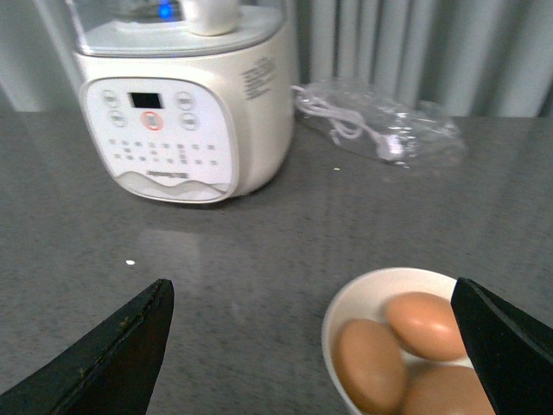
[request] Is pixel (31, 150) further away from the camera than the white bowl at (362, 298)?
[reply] Yes
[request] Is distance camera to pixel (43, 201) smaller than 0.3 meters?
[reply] No
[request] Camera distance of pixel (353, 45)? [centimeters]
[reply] Around 49 centimeters
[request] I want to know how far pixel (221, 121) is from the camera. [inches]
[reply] Around 12 inches
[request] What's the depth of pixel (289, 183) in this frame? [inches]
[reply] Around 17 inches
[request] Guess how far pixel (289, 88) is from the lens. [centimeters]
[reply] Around 39 centimeters
